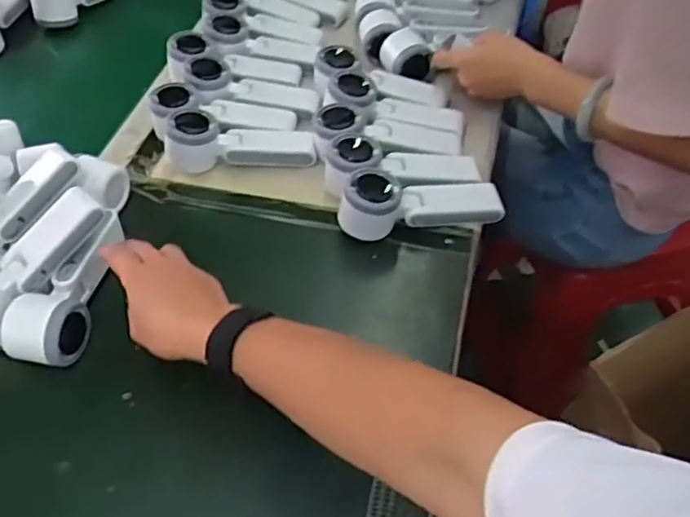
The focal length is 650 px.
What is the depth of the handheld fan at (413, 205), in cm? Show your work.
Endpoints: (337, 215), (496, 189)
Actual span: about 16.4 cm
Span in the image = sqrt((496 - 337)^2 + (215 - 189)^2) = 161 px
Distance = focal length * actual span / span in the image = 650 * 16.4 / 161 = 66.2 cm
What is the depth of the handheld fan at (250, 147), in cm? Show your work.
Endpoints: (164, 141), (314, 141)
Actual span: about 16.7 cm
Span in the image = 314 - 164 = 150 px
Distance = focal length * actual span / span in the image = 650 * 16.7 / 150 = 72.4 cm
